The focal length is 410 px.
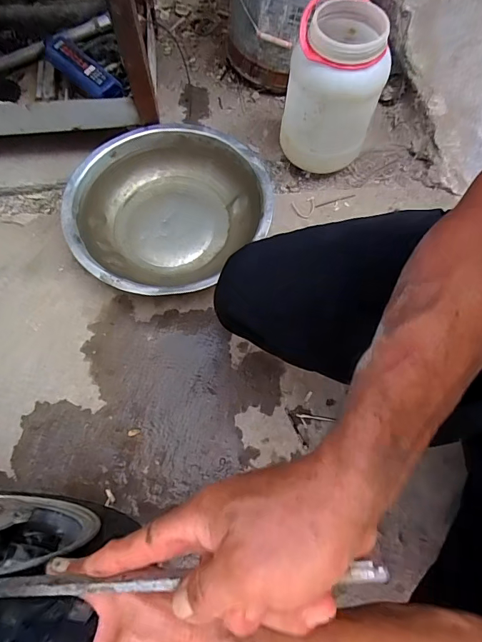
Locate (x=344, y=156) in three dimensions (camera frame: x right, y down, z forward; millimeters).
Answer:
(212, -340, 839)

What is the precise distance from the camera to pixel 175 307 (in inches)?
29.67

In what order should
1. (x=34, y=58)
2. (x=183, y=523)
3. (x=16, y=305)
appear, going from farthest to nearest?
(x=34, y=58), (x=16, y=305), (x=183, y=523)

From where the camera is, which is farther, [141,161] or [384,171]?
[384,171]

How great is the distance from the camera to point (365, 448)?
21.3 cm

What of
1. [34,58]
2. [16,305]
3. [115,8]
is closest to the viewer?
[115,8]

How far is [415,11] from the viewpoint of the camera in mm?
927

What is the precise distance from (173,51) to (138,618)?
112.5 cm

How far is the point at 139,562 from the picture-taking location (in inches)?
9.45

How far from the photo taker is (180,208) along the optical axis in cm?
80.3

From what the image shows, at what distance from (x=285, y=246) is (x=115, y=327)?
14.87 inches

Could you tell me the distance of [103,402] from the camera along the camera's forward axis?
0.69 metres

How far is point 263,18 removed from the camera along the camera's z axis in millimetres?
796

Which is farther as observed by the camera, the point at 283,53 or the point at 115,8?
the point at 283,53

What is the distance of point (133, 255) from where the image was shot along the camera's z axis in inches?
30.13

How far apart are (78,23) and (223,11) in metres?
0.39

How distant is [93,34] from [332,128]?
1.858 feet

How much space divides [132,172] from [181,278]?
249 mm

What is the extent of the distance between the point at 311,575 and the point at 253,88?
99.5cm

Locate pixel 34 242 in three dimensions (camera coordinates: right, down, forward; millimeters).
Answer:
(-421, -160, 813)

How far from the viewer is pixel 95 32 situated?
33.72 inches

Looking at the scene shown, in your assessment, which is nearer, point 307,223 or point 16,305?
point 16,305

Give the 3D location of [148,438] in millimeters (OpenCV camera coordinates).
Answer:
(-153, 192, 676)
